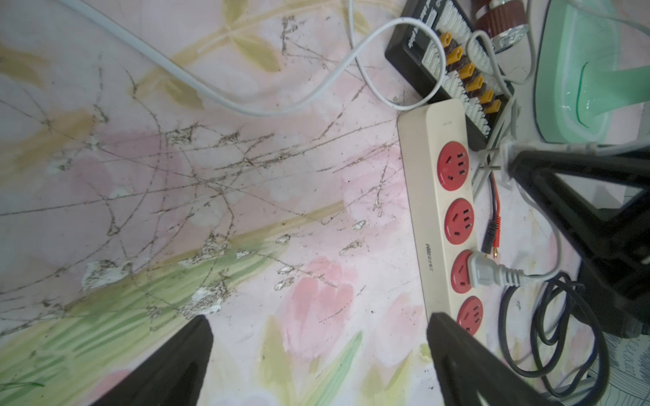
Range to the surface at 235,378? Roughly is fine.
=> I'd say 15 cm.
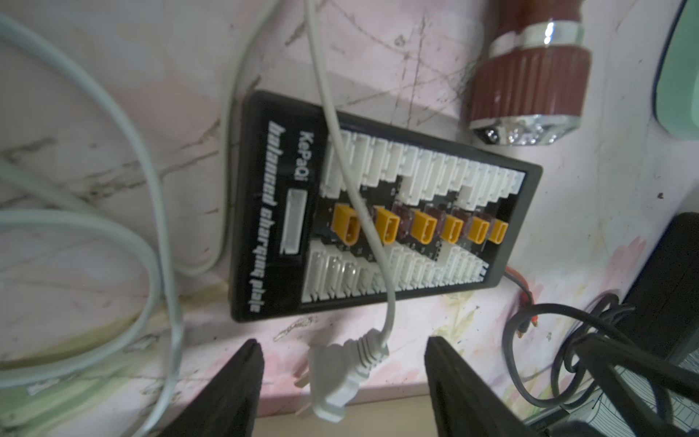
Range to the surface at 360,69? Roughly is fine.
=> I'd say 9 cm.
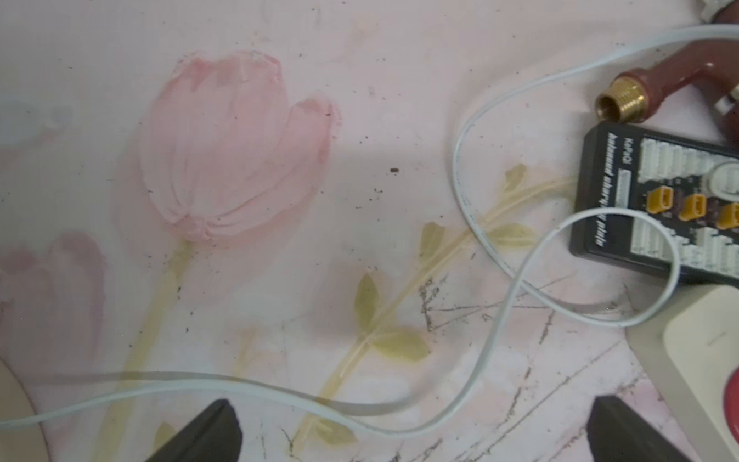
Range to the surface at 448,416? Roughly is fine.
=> I'd say 18 cm.
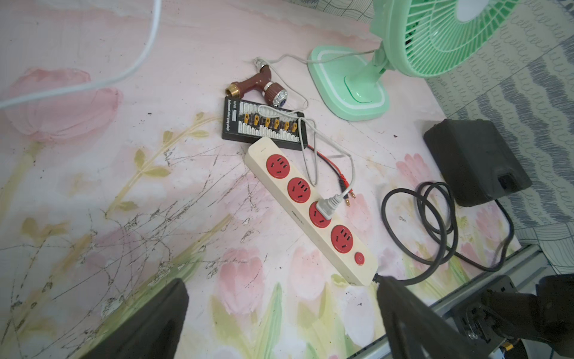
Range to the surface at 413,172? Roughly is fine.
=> I'd say 45 cm.
